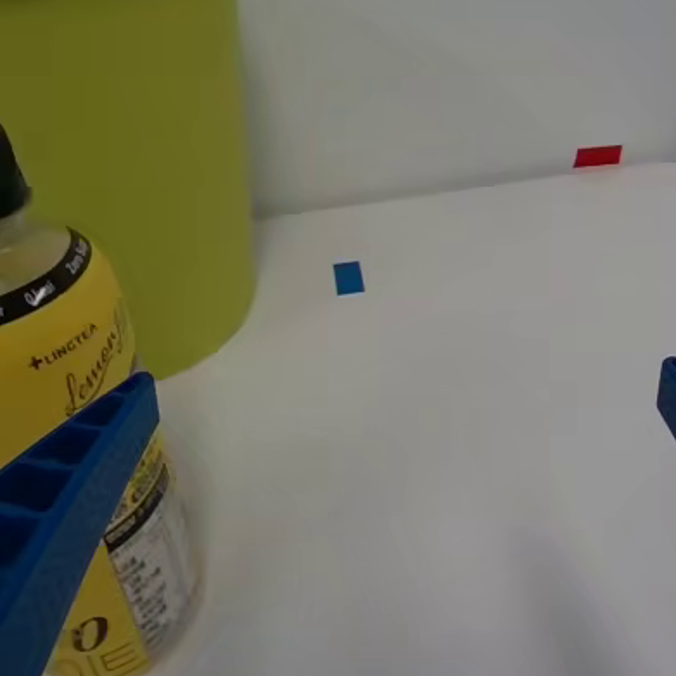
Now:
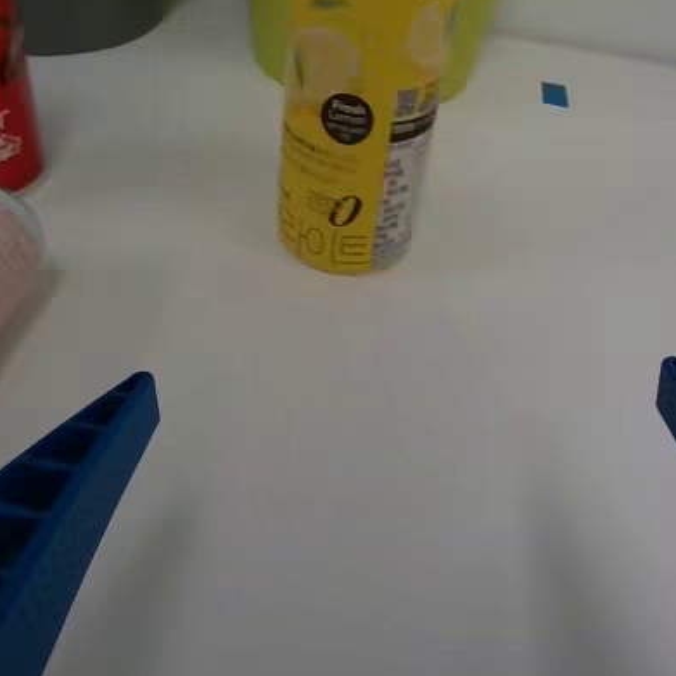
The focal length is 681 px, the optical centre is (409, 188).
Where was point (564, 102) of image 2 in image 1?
[359, 284]
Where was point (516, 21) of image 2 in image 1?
[291, 196]
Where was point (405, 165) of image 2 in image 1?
[144, 555]
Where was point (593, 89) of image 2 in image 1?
[386, 252]
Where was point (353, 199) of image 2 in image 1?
[93, 621]
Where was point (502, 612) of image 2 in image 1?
out of view
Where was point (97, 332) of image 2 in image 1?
out of view
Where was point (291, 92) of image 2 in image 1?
out of view
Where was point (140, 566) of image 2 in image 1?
out of view
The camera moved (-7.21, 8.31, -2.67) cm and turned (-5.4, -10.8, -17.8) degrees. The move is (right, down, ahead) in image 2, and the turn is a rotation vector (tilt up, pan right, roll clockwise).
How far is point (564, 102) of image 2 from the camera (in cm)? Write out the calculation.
Same point in image 1: (359, 284)
Lens distortion: small
With the camera's turn undone = (359, 284) rotated by (5.4, 10.8, 17.8) degrees = (469, 220)
Shift in y = 220 - 102 = 118 px
Pixels from centre = 220 - 188 = 32 px
Depth = (focal length * move down - pixels from centre * move ahead) / shift = (681 * 8.31 - 32 * (-2.67)) / 118 = (5659.11 - (-85.44)) / 118 = 5744.55 / 118 = 48.7 cm
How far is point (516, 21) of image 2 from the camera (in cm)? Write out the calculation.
Same point in image 1: (291, 196)
Lens distortion: small
With the camera's turn undone = (291, 196) rotated by (5.4, 10.8, 17.8) degrees = (431, 116)
Shift in y = 116 - 21 = 95 px
Pixels from centre = 116 - 188 = -72 px
Depth = (focal length * move down - pixels from centre * move ahead) / shift = (681 * 8.31 - (-72) * (-2.67)) / 95 = (5659.11 - 192.24) / 95 = 5466.87 / 95 = 57.5 cm
